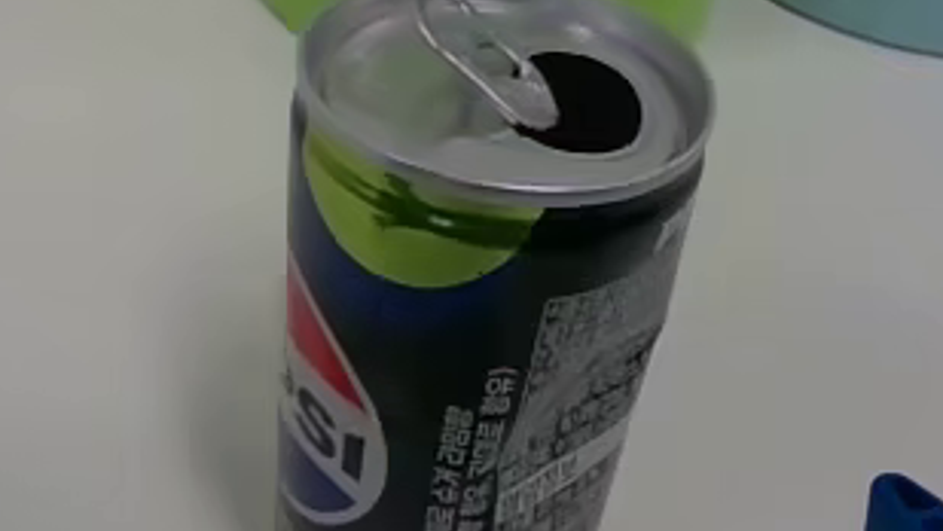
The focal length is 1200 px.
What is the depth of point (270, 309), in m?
0.255
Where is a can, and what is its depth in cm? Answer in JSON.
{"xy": [486, 233], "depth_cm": 13.3}
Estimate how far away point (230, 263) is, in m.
0.266
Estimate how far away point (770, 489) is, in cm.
22.4
